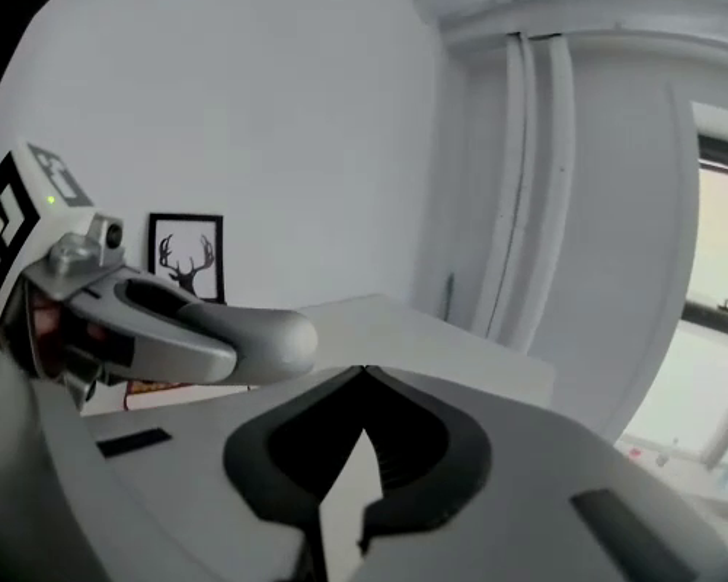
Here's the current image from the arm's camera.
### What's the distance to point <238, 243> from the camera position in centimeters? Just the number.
46.1

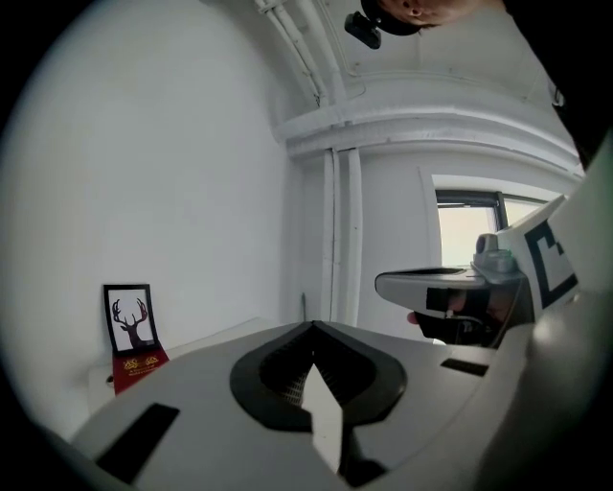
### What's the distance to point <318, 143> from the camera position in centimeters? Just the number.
97.2

